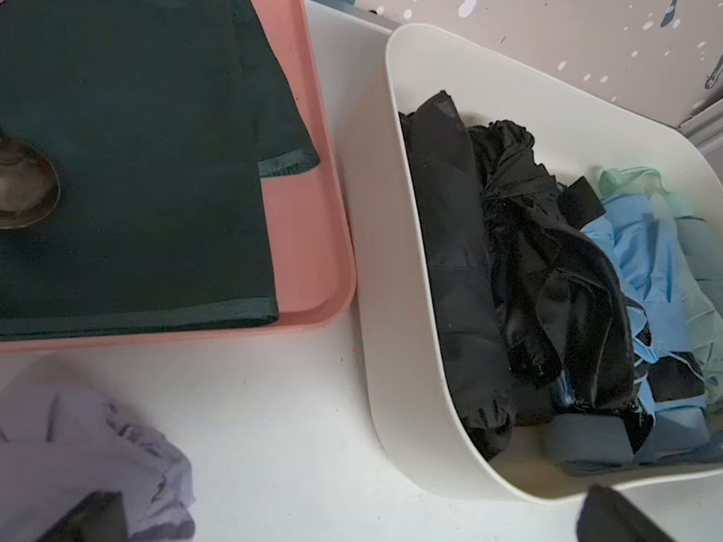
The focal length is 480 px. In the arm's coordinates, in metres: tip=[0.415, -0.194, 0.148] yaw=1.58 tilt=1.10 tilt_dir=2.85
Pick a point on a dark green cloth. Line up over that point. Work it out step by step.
Dark green cloth: pixel (137, 80)
Going straight down, the gripper lands at: (192, 532)
Error right in the picture ≈ -0.065 m
Error up in the picture ≈ 0.196 m
Picture right, in the arm's axes = (cos(yaw), sin(yaw)) = (cos(1.58), sin(1.58)) = (-0.009, 1.000)
Picture up, in the arm's axes = (-sin(yaw), cos(yaw)) = (-1.000, -0.009)
Move = error right × picture right + error up × picture up = -0.065 × (-0.009, 1.000) + 0.196 × (-1.000, -0.009) = (-0.195, -0.067) m
New position = tip + move = (0.415, -0.194) + (-0.195, -0.067) = (0.220, -0.261) m
Distance to move = √((-0.195)² + (-0.067)²) = 0.206 m
Lined up before the move (within 0.02 m)? 0.206 ≥ 0.02, so no
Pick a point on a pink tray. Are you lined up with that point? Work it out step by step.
Pink tray: pixel (303, 201)
Going straight down, the gripper lands at: (192, 532)
Error right in the picture ≈ 0.036 m
Error up in the picture ≈ 0.160 m
Picture right, in the arm's axes = (cos(yaw), sin(yaw)) = (cos(1.58), sin(1.58)) = (-0.009, 1.000)
Picture up, in the arm's axes = (-sin(yaw), cos(yaw)) = (-1.000, -0.009)
Move = error right × picture right + error up × picture up = 0.036 × (-0.009, 1.000) + 0.160 × (-1.000, -0.009) = (-0.160, 0.035) m
New position = tip + move = (0.415, -0.194) + (-0.160, 0.035) = (0.255, -0.159) m
Distance to move = √((-0.160)² + 0.035²) = 0.164 m
Lined up (within 0.02 m)? 0.164 ≥ 0.02, so no
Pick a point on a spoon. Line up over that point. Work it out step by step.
Spoon: pixel (0, 174)
Going straight down, the gripper lands at: (192, 532)
Error right in the picture ≈ -0.103 m
Error up in the picture ≈ 0.118 m
Picture right, in the arm's axes = (cos(yaw), sin(yaw)) = (cos(1.58), sin(1.58)) = (-0.009, 1.000)
Picture up, in the arm's axes = (-sin(yaw), cos(yaw)) = (-1.000, -0.009)
Move = error right × picture right + error up × picture up = -0.103 × (-0.009, 1.000) + 0.118 × (-1.000, -0.009) = (-0.117, -0.104) m
New position = tip + move = (0.415, -0.194) + (-0.117, -0.104) = (0.298, -0.298) m
Distance to move = √((-0.117)² + (-0.104)²) = 0.157 m
Lined up before the move (within 0.02 m)? 0.157 ≥ 0.02, so no
